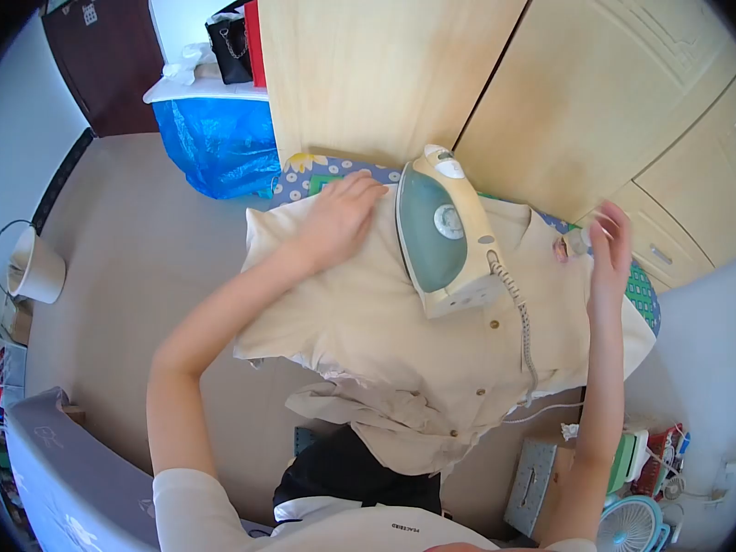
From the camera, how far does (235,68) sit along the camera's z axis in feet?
1.560

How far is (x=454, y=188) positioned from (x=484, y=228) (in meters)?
0.056

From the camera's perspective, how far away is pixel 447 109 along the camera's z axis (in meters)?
0.326

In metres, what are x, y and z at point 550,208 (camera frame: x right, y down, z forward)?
(0.342, -0.129, 0.442)

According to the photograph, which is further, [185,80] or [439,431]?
[185,80]

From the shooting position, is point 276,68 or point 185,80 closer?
point 276,68

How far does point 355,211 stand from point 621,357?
358 millimetres

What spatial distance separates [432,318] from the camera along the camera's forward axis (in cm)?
34.8

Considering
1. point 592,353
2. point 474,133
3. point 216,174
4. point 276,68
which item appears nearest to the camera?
point 592,353

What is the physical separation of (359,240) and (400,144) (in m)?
0.182

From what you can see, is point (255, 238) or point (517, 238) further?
point (517, 238)

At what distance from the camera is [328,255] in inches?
12.52

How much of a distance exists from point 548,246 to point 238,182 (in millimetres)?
806

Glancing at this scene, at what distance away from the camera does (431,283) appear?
0.325m

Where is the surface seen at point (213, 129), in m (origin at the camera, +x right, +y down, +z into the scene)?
(-0.428, -0.406, 0.621)

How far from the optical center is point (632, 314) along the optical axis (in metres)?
0.408

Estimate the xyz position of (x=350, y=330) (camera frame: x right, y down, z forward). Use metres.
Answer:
(-0.021, 0.064, 0.328)

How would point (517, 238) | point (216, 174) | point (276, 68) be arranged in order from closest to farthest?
point (276, 68), point (517, 238), point (216, 174)

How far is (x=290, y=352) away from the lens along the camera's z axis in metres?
0.305

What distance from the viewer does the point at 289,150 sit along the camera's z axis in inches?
18.06

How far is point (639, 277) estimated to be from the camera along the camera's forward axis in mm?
432

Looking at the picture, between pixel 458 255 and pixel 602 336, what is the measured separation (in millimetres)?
199

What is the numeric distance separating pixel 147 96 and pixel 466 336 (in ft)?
3.233
